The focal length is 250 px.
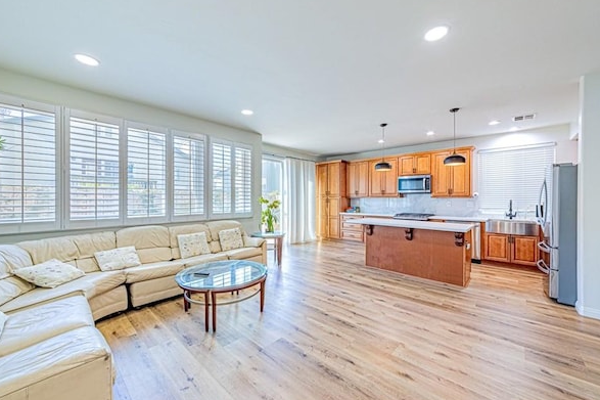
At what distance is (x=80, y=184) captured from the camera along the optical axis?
3.12 m

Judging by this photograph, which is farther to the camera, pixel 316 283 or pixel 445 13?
pixel 316 283

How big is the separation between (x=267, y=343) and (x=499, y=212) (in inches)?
225

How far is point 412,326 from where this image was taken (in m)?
2.52

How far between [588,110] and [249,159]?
4.87 m

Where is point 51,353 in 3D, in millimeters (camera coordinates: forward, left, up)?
(1337, 1365, -843)

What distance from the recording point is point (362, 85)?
10.0 feet

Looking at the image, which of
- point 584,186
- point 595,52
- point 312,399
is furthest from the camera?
point 584,186

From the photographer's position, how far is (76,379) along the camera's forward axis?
1.23m

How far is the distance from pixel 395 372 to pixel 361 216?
565cm

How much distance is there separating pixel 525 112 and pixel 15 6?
6.05 m

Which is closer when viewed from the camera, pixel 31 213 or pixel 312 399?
pixel 312 399

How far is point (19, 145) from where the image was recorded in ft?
8.91

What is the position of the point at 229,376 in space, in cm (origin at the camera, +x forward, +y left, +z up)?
(182, 53, -132)

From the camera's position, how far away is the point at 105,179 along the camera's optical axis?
332cm

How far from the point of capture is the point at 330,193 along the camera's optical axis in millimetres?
7967

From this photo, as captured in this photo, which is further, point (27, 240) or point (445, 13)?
point (27, 240)

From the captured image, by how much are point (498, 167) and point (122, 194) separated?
7157mm

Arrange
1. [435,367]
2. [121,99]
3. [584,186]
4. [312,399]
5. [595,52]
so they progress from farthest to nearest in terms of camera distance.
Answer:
[121,99] > [584,186] > [595,52] > [435,367] > [312,399]

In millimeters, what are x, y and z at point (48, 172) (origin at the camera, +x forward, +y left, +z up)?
(2895, 2961, 325)

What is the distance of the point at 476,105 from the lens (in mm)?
3733

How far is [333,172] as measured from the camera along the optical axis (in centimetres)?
786

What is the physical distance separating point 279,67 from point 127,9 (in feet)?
4.32
